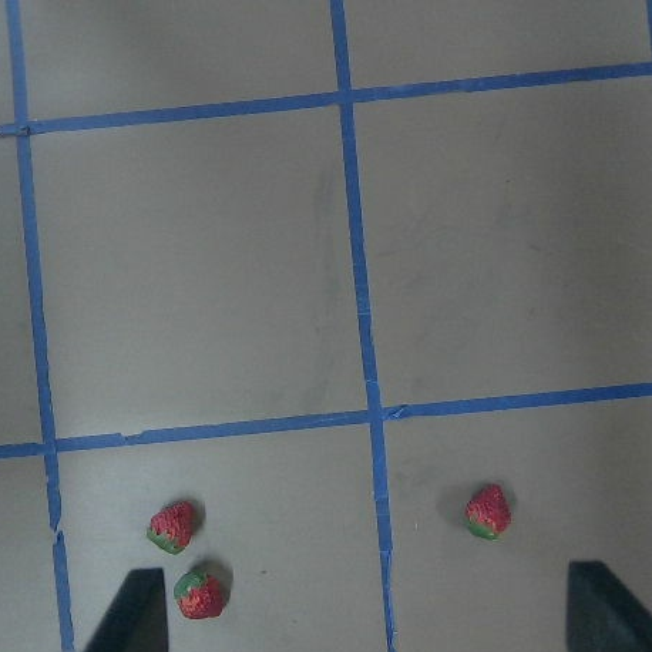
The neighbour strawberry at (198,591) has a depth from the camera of eighteen inches.
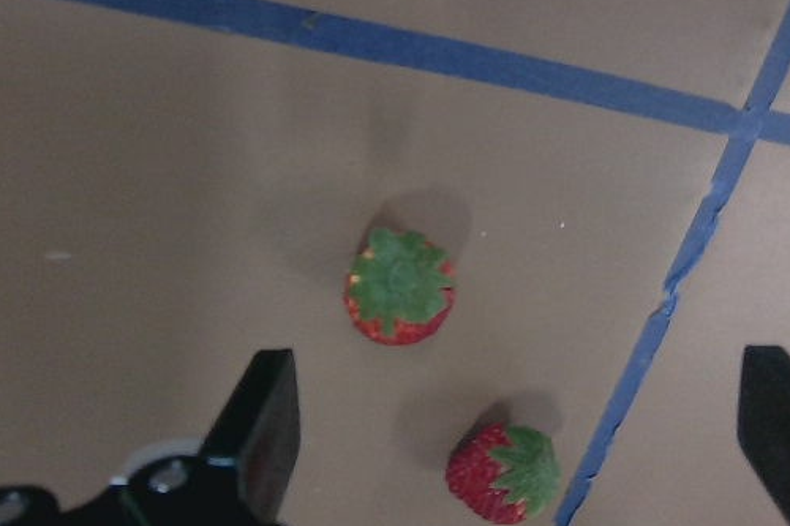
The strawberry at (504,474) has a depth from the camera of nine inches.
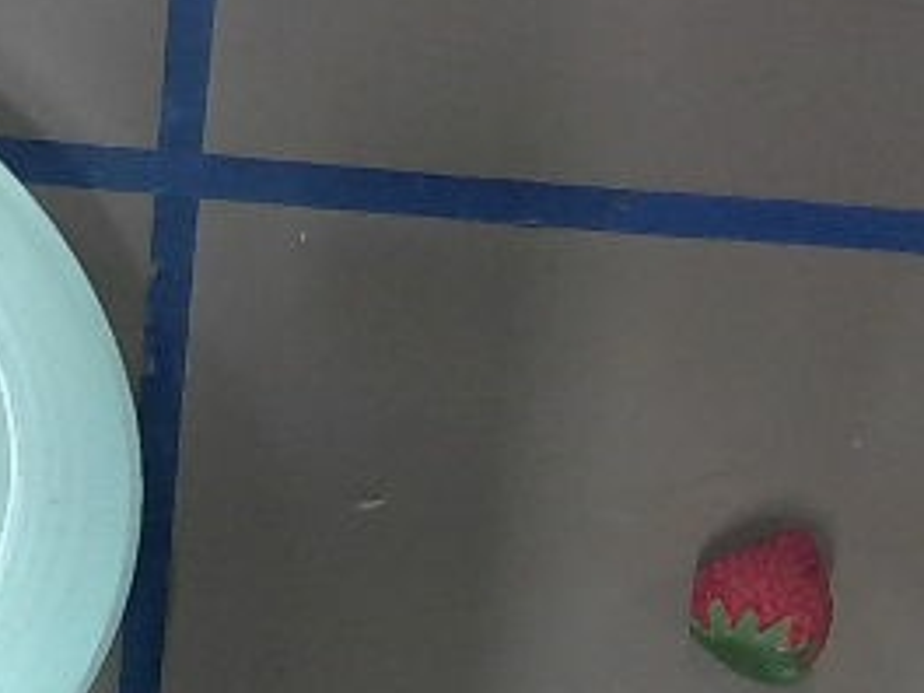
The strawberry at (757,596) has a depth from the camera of fifteen inches.
